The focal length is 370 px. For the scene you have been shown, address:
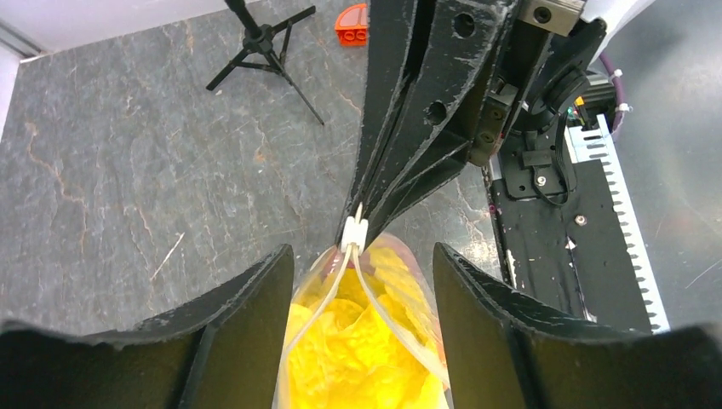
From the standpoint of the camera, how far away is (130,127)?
0.525 meters

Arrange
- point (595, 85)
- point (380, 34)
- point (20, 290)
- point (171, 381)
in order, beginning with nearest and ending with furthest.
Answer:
point (171, 381), point (380, 34), point (595, 85), point (20, 290)

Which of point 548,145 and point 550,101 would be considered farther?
point 548,145

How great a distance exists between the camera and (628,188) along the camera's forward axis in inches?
14.64

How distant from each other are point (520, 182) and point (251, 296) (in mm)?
356

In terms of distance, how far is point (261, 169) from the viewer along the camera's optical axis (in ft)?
1.515

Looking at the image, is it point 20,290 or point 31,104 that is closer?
point 20,290

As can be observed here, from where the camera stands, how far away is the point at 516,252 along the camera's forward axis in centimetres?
37.6

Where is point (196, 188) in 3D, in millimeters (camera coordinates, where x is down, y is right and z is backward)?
(-22, -220, -473)

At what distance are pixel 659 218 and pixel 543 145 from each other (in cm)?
13.0

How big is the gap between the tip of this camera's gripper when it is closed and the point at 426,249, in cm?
25.7

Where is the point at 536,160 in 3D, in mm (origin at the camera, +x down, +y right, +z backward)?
(-47, 177, -383)

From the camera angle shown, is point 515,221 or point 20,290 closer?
point 515,221

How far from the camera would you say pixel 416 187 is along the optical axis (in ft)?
0.627

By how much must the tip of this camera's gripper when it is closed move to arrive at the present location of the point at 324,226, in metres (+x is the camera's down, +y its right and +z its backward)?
(0.005, -0.047, -0.276)

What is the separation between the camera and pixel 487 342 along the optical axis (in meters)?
0.079

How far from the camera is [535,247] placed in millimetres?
373

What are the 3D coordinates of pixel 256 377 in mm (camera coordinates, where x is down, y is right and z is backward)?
(44, -28, -94)

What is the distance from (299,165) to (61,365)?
16.67 inches

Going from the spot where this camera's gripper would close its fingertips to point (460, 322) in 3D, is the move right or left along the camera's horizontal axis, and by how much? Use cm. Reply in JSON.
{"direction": "right", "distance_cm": 2.8}

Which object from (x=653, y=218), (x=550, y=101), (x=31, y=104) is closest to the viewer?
(x=550, y=101)

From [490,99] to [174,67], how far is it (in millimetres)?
535

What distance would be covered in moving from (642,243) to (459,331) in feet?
1.155

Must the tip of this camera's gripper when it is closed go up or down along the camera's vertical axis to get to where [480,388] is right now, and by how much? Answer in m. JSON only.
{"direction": "down", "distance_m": 0.023}

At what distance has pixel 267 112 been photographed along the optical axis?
1.592 feet

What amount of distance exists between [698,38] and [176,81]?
0.654 meters

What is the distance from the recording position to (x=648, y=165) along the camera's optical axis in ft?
1.228
